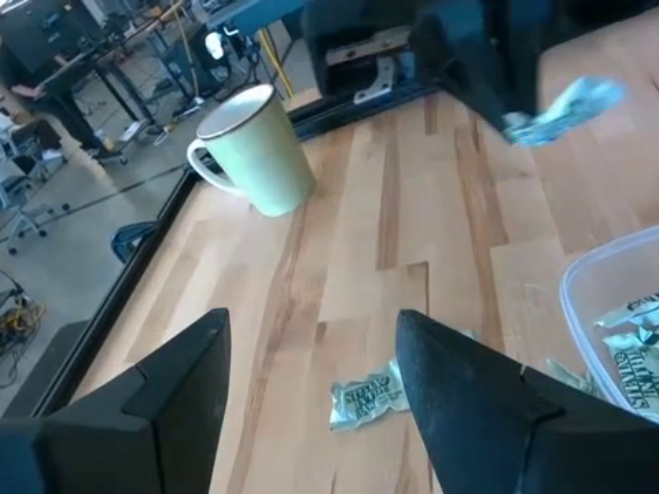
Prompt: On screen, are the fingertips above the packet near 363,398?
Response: yes

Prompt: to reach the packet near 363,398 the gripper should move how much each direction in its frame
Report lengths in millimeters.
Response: right by 44 millimetres, down by 124 millimetres, forward by 130 millimetres

